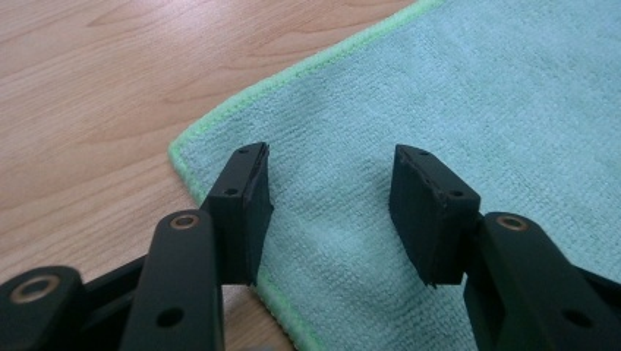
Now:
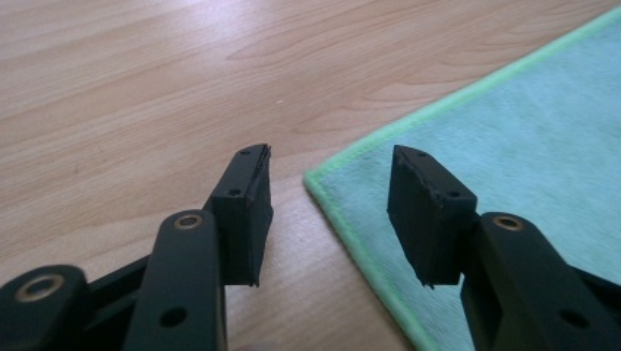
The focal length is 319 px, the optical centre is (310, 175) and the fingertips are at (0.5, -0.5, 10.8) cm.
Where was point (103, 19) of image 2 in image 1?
out of view
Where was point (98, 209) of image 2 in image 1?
out of view
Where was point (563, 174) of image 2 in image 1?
[481, 119]
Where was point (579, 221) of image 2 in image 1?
[493, 172]
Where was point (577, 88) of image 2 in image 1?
[502, 18]
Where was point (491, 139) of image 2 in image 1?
[397, 85]
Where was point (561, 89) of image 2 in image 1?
[483, 21]
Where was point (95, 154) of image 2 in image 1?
out of view
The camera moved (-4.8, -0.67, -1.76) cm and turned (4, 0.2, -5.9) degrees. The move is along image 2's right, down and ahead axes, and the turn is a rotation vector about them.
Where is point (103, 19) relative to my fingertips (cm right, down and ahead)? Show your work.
Match in image 1: out of view, so can't triangulate
Estimated depth ≈ 16.9 cm
Right of the camera ≈ -11.1 cm
Down from the camera ≈ -8.4 cm
Offset = (right, down, depth) - fingertips = (-11.1, -8.4, 16.9) - (0.5, -0.5, 10.8) = (-11.6, -7.9, 6.1) cm
Between the fingers? no
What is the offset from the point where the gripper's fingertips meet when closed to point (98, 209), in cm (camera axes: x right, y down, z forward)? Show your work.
Match in image 1: out of view, so can't triangulate
Estimated depth ≈ 12.5 cm
Right of the camera = (x - centre x) × depth / focal length = (98 - 310) × 12.5 / 319 = -8.3 cm
Down from the camera = (y - centre y) × depth / focal length = (209 - 175) × 12.5 / 319 = 1.3 cm
Offset = (right, down, depth) - fingertips = (-8.3, 1.3, 12.5) - (0.5, -0.5, 10.8) = (-8.8, 1.8, 1.7) cm
Between the fingers? no
